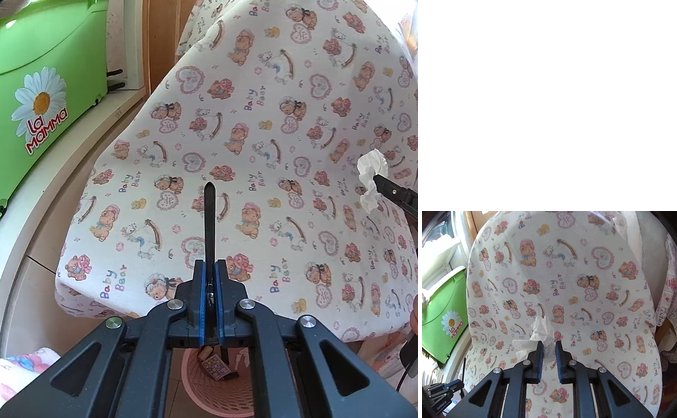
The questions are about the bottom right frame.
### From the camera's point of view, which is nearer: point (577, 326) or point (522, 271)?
point (522, 271)

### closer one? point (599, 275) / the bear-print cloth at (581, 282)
point (599, 275)

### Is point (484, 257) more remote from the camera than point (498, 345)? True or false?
false

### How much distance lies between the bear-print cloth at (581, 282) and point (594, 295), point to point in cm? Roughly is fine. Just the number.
3

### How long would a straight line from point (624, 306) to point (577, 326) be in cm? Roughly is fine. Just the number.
11

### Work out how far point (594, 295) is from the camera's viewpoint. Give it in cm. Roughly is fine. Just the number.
16

